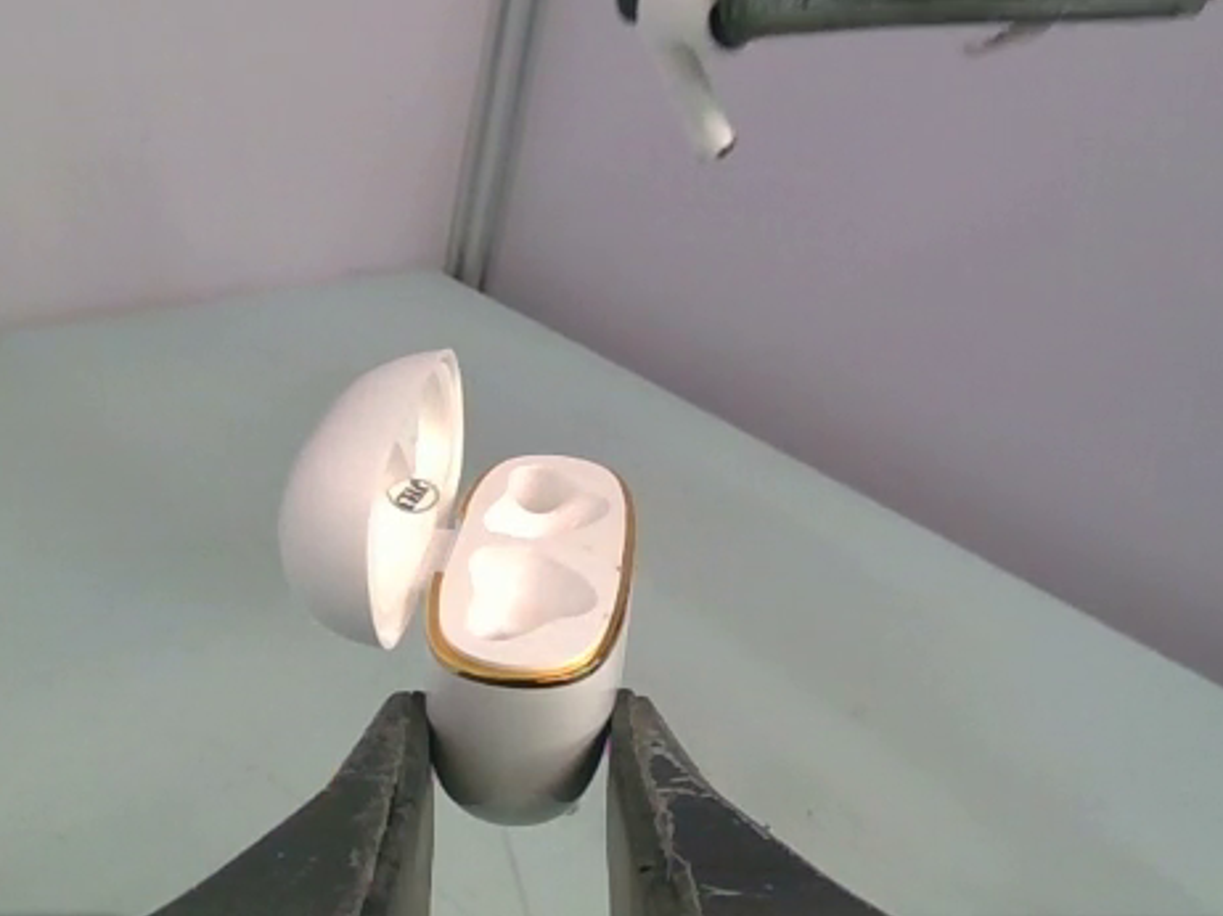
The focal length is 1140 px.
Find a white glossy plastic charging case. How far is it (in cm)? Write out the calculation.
Position in the image: (514, 554)
Endpoints: (348, 389), (604, 730)
Size in pixels = sqrt((604 - 348)^2 + (730 - 389)^2) = 426 px
Real size ≈ 4.9 cm
Depth = focal length * real size / size in pixels = 1140 * 4.9 / 426 = 13.1 cm
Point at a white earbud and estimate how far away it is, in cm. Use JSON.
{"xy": [686, 6], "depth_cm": 15.2}
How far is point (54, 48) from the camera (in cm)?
59.6
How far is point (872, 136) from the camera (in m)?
0.682
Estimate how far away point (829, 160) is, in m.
0.703
